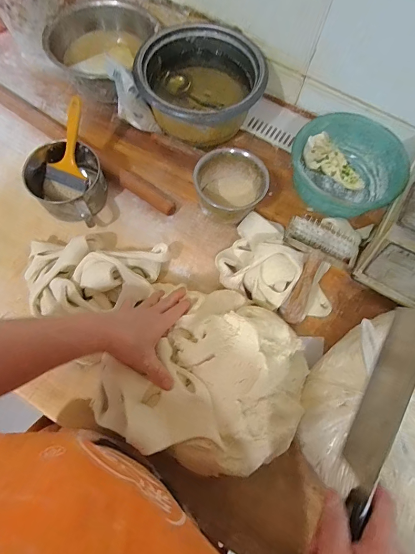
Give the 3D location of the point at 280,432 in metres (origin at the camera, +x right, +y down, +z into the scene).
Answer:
(0.096, 0.205, 0.425)

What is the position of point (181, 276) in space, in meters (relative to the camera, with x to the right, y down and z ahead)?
(-0.048, -0.001, 0.591)

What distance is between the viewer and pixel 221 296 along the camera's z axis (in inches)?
20.68

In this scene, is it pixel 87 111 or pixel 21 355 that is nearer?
pixel 21 355

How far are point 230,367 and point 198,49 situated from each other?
0.651 meters

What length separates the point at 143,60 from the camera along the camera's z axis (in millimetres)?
625

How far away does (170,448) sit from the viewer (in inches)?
16.22

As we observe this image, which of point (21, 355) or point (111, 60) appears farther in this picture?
point (111, 60)

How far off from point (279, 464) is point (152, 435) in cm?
22.8

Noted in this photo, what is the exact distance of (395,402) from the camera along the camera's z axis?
31.0cm

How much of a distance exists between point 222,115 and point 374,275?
39.5 cm

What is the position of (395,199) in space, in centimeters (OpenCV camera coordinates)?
(34.4, -14.2, 58.8)

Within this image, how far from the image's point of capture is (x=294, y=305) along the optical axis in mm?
494

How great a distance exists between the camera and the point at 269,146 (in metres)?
0.707

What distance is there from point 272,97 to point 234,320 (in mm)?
564

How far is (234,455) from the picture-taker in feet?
1.357

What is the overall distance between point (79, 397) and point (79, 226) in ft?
1.038

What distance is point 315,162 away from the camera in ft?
2.161

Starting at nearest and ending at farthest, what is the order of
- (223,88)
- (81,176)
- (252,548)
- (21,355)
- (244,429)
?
1. (21,355)
2. (244,429)
3. (252,548)
4. (81,176)
5. (223,88)

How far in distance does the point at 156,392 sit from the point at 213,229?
0.324 m

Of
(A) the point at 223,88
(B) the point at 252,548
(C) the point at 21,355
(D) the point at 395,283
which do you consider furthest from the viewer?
(A) the point at 223,88

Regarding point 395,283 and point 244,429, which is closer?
point 244,429

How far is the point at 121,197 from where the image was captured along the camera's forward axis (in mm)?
642
